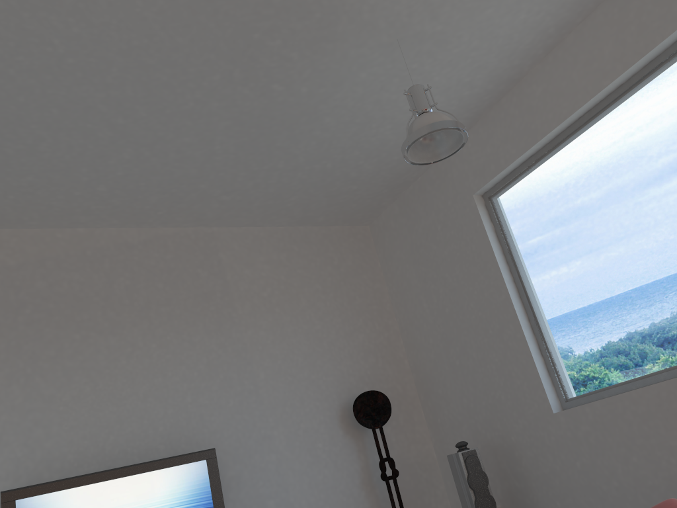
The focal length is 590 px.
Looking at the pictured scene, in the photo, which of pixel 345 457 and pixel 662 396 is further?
pixel 345 457

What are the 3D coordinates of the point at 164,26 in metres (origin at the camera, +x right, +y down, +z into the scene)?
(-0.91, -1.19, 3.08)

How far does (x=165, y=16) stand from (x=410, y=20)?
1.41 meters

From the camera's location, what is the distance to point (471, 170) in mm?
4842

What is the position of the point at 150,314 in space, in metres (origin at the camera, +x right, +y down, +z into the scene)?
(-1.52, 0.49, 4.73)

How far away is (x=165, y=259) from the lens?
4.99 metres

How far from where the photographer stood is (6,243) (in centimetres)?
447

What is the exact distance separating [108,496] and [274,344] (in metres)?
1.77

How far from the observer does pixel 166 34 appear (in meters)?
3.13

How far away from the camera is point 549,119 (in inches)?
164

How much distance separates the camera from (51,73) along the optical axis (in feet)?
10.4

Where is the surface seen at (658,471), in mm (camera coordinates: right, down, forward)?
(1934, 1315, 3539)

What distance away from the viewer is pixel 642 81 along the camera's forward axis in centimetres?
367

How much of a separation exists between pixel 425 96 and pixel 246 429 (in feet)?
9.58

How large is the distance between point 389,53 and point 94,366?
3.07 metres

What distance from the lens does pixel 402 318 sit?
5.73 meters

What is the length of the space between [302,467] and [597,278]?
269cm

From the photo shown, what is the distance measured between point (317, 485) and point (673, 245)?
3152 mm

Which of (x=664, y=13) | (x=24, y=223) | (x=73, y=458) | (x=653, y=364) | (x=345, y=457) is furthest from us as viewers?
(x=345, y=457)

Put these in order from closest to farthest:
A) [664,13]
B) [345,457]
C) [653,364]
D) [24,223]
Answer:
[664,13]
[653,364]
[24,223]
[345,457]

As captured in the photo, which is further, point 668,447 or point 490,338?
point 490,338

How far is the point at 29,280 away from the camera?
4.43 meters
